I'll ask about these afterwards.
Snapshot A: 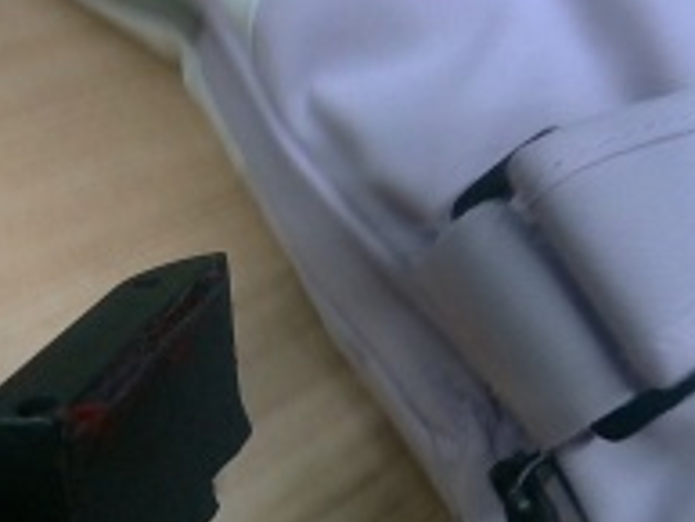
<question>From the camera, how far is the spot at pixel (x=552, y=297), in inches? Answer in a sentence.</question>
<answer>The distance between the camera and the spot at pixel (x=552, y=297) comes out to 3.0 inches.</answer>
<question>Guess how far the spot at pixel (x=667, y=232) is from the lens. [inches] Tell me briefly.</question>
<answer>The spot at pixel (x=667, y=232) sits 2.8 inches from the camera.</answer>
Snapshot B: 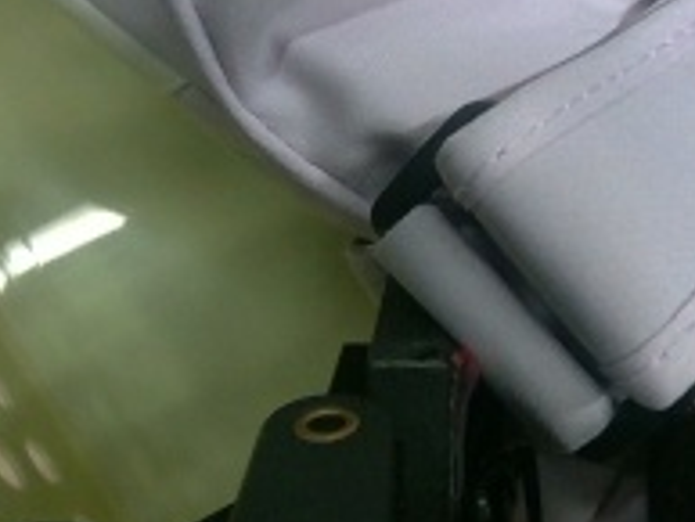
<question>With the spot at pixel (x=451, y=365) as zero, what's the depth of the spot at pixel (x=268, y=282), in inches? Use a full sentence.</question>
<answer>In this image, the spot at pixel (x=268, y=282) is behind the spot at pixel (x=451, y=365) by roughly 3.4 inches.</answer>
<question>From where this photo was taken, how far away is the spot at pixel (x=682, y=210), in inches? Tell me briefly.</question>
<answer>The depth of the spot at pixel (x=682, y=210) is 2.8 inches.</answer>
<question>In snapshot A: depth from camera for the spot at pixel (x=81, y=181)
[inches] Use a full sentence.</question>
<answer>From the lens, the spot at pixel (x=81, y=181) is about 6.0 inches away.</answer>
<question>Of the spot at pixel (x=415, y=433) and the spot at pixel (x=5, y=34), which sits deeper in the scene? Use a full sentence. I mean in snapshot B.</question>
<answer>Of the spot at pixel (x=415, y=433) and the spot at pixel (x=5, y=34), the more distant from the viewpoint is the spot at pixel (x=5, y=34).</answer>
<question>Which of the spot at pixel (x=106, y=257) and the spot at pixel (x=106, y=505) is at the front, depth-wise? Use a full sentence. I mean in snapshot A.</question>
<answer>The nearer to the camera, of the spot at pixel (x=106, y=257) and the spot at pixel (x=106, y=505), is the spot at pixel (x=106, y=505).</answer>
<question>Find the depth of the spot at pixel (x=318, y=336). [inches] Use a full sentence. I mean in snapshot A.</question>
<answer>From where the picture was taken, the spot at pixel (x=318, y=336) is about 5.4 inches away.</answer>
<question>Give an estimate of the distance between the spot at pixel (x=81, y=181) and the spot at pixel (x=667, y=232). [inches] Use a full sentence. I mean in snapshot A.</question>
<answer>The Euclidean distance from the spot at pixel (x=81, y=181) to the spot at pixel (x=667, y=232) measures 4.5 inches.</answer>
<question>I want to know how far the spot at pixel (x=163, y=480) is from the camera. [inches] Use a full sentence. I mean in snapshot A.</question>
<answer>The spot at pixel (x=163, y=480) appears at a camera distance of 3.2 inches.</answer>
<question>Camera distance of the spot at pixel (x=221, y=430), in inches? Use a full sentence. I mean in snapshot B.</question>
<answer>The range from the camera to the spot at pixel (x=221, y=430) is 6.2 inches.</answer>
